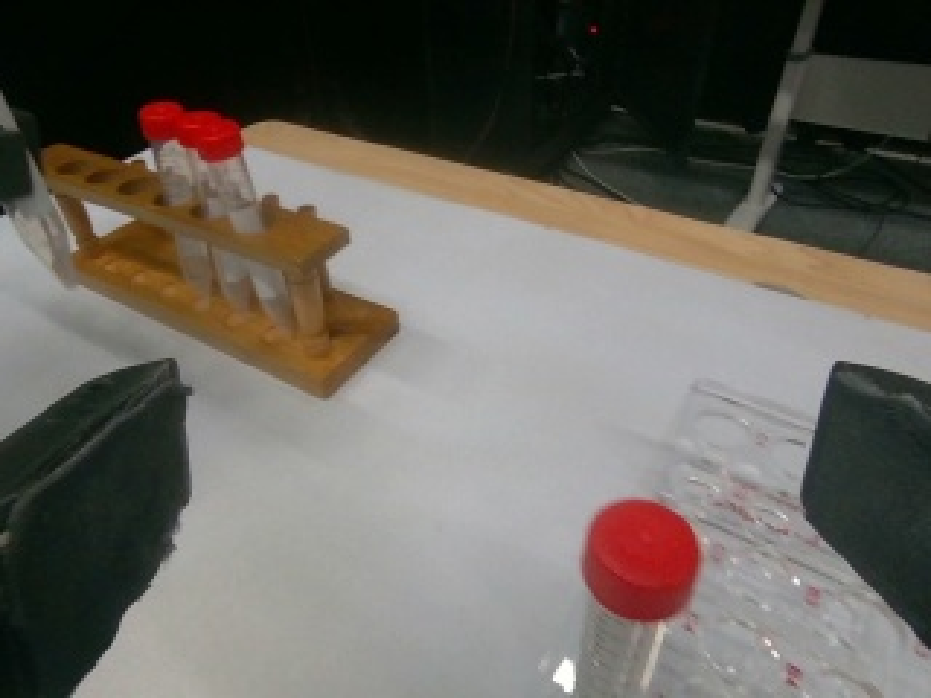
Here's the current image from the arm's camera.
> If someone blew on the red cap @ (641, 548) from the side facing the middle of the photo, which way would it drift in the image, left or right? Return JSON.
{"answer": "right"}
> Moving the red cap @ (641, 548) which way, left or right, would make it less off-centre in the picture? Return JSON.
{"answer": "left"}
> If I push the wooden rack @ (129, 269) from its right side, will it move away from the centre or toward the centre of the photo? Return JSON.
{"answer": "away from the centre"}
